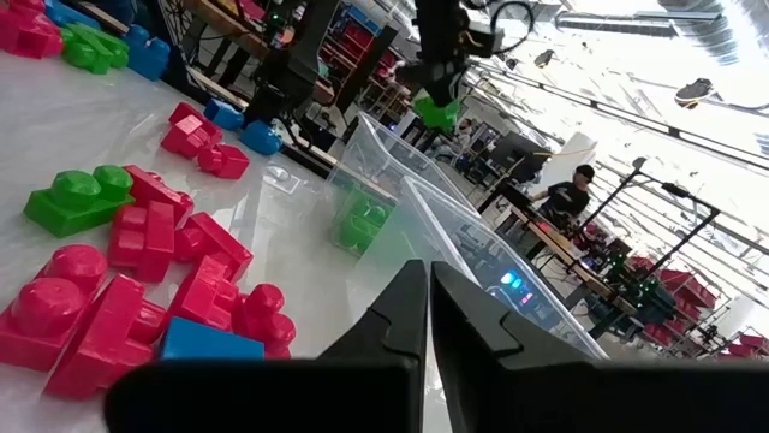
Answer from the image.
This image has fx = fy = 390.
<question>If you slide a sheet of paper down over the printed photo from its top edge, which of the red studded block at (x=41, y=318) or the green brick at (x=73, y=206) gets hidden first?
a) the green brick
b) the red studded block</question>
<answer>a</answer>
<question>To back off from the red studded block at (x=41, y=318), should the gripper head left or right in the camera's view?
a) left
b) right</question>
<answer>b</answer>
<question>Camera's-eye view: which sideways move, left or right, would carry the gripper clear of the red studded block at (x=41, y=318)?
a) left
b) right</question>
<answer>b</answer>
